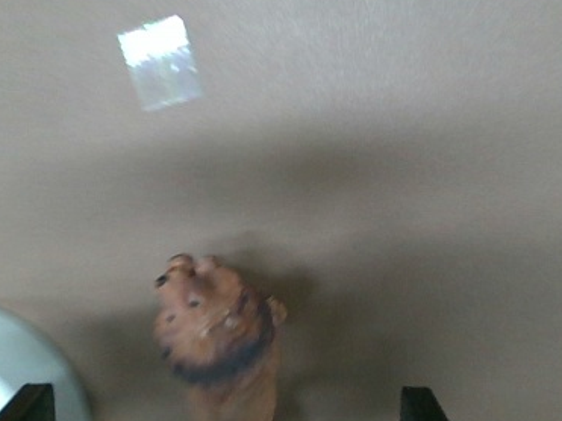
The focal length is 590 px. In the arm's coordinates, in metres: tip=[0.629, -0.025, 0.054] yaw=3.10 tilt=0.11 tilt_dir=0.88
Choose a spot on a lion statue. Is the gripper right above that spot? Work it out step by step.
Lion statue: pixel (226, 391)
Going straight down, the gripper lands at: (231, 394)
Offset right in the picture ≈ -0.001 m
Offset up in the picture ≈ 0.001 m
Picture right, in the arm's axes = (cos(yaw), sin(yaw)) = (cos(3.10), sin(3.10)) = (-0.999, 0.042)
Picture up, in the arm's axes = (-sin(yaw), cos(yaw)) = (-0.042, -0.999)
Move = offset right * picture right + offset up * picture up = -0.001 * (-0.999, 0.042) + 0.001 * (-0.042, -0.999) = (0.001, -0.001) m
Goal = tip + move = (0.629, -0.025) + (0.001, -0.001) = (0.630, -0.026) m
Length of the move = sqrt(0.001^2 + (-0.001)^2) = 0.001 m
Lined up (within 0.02 m)? 0.001 < 0.02, so yes
